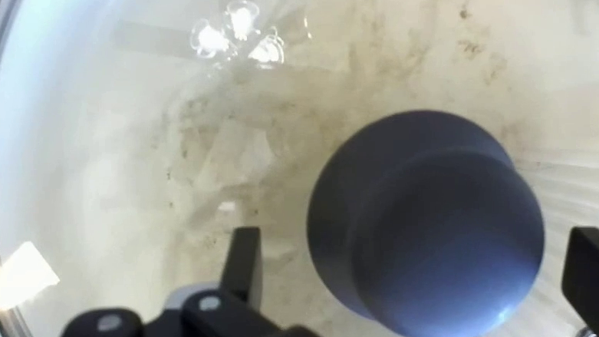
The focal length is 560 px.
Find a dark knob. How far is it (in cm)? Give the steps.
Location: (450, 249)
Opposite edges: (323, 170), (534, 279)
Span in the image = √((534 − 323)² + (279 − 170)²) = 237 px
Actual span ≈ 6.3 cm
Depth = focal length × actual span / span in the image = 560 × 6.3 / 237 = 14.9 cm
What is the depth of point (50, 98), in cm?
20.6
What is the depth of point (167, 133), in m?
0.24
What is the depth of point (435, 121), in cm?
15.5
